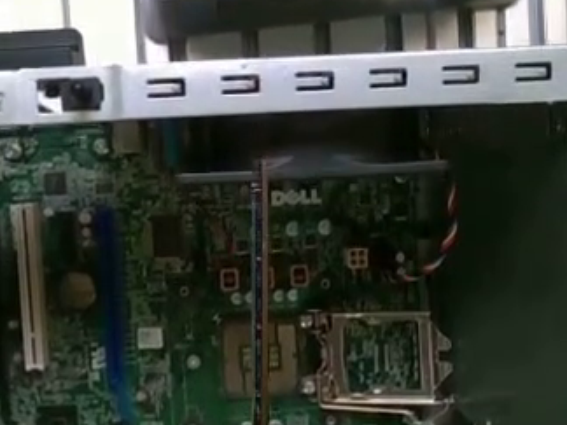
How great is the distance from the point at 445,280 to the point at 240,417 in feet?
0.42

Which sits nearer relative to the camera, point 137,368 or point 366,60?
point 366,60

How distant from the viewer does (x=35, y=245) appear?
0.34m

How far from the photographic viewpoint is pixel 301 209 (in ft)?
1.21

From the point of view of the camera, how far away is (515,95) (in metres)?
0.22

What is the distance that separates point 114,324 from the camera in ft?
1.17

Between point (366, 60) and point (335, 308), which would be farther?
point (335, 308)

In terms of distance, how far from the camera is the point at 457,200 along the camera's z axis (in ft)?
1.11

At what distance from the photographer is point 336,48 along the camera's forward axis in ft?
1.26

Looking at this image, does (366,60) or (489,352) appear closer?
(366,60)

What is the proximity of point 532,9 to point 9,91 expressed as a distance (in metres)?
0.30

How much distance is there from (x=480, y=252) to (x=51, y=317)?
0.707 ft

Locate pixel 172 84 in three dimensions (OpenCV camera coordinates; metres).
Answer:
(-0.033, -0.038, 0.204)

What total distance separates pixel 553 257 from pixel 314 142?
0.10 meters

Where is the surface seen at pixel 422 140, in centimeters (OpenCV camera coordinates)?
(4.5, -2.3, 23.4)

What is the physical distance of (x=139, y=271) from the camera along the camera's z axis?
1.181 ft

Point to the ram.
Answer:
(258,317)

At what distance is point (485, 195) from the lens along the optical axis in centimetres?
30.6
